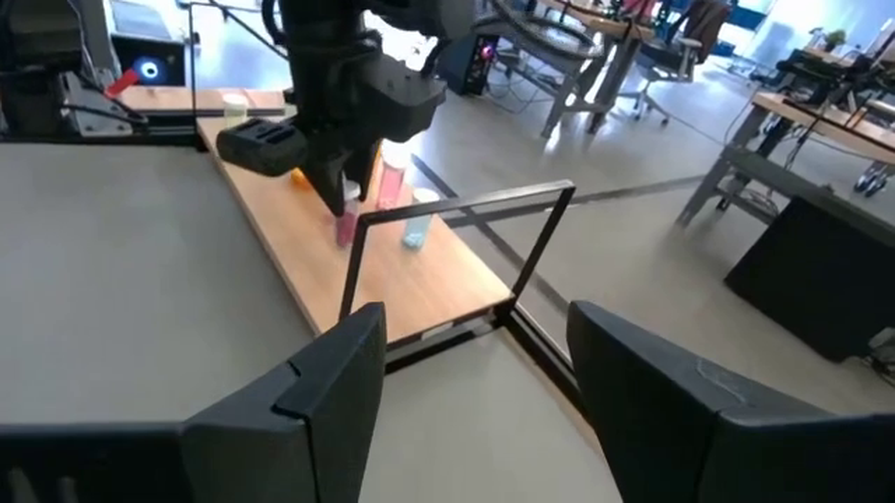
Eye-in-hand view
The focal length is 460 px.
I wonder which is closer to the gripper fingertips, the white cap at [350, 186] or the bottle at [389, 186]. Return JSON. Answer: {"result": "white cap"}
